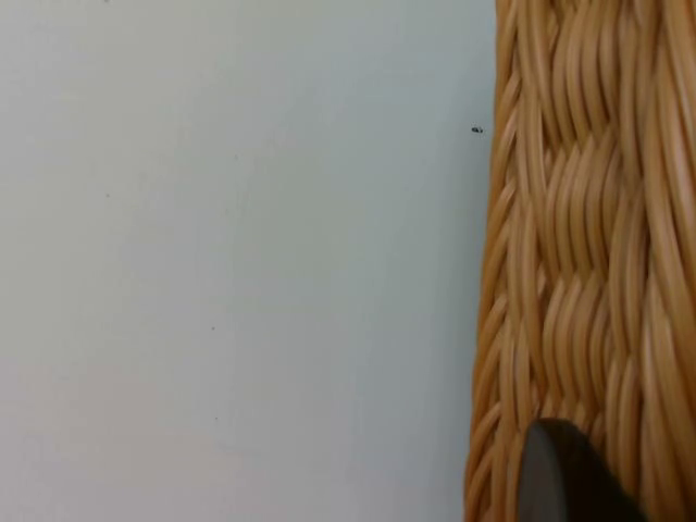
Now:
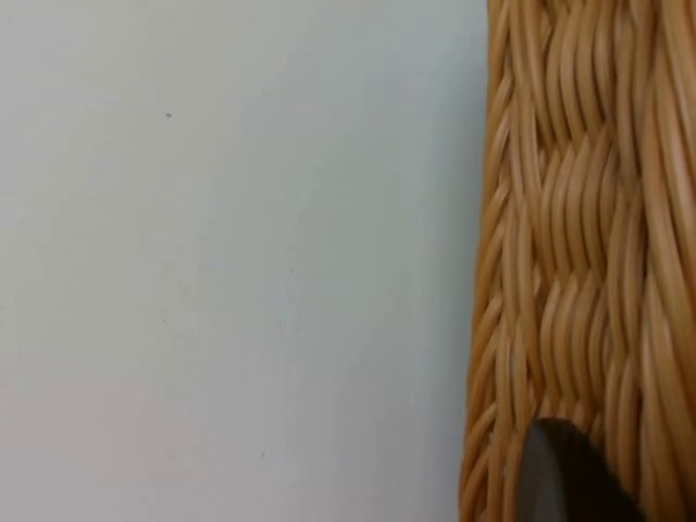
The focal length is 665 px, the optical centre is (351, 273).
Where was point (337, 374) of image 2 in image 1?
[284, 260]
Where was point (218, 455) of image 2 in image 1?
[167, 327]
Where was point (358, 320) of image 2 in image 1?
[303, 211]
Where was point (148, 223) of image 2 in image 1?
[89, 106]
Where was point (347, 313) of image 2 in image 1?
[292, 204]
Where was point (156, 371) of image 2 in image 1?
[102, 245]
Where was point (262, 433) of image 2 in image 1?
[211, 310]
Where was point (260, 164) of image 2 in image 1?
[199, 56]
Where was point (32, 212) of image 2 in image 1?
out of view
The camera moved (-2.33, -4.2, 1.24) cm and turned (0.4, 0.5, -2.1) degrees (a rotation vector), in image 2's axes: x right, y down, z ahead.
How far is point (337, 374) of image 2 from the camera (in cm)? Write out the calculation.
In image 1: (284, 260)
Lens distortion: small
With the camera's turn undone = (284, 260) rotated by (-0.4, -0.5, 2.1) degrees = (279, 262)
Disparity in y = 262 - 374 = -112 px
Pixels from centre = 262 - 273 = -11 px
Depth = (focal length · move down - pixels from centre · move ahead) / disparity = (665 · (-4.2) - (-11) · 1.24) / (-112) = (-2793 - (-13.64)) / (-112) = -2779.36 / (-112) = 24.8 cm
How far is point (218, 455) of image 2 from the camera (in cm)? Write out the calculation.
In image 1: (167, 327)
Lens distortion: small
With the camera's turn undone = (167, 327) rotated by (-0.4, -0.5, 2.1) degrees = (159, 325)
Disparity in y = 325 - 455 = -130 px
Pixels from centre = 325 - 273 = 52 px
Depth = (focal length · move down - pixels from centre · move ahead) / disparity = (665 · (-4.2) - 52 · 1.24) / (-130) = (-2793 - 64.48) / (-130) = -2857.48 / (-130) = 22.0 cm
